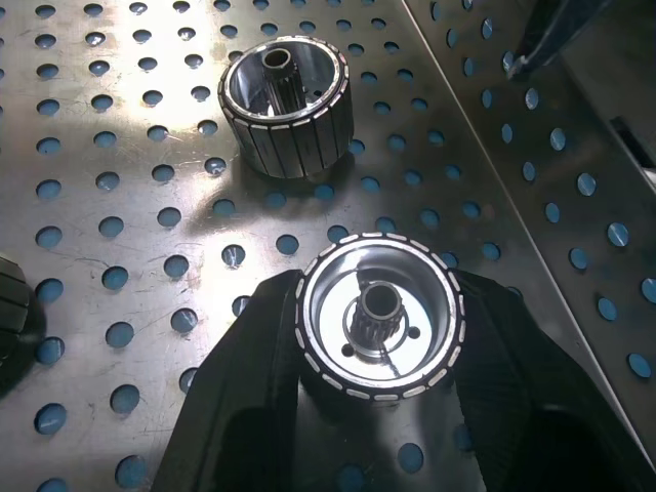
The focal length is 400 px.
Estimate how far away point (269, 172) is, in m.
0.120
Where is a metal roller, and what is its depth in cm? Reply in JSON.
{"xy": [285, 91], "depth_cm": 11.0}
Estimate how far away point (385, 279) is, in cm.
10.2
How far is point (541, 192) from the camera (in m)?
0.124
